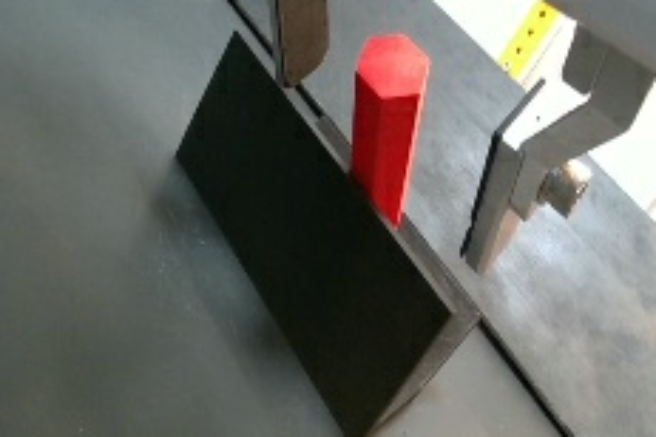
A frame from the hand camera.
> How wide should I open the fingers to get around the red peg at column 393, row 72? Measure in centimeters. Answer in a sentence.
For the red peg at column 393, row 72, the width is 2.5 cm.
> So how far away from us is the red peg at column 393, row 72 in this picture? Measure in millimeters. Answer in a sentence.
The range from the camera to the red peg at column 393, row 72 is 173 mm.
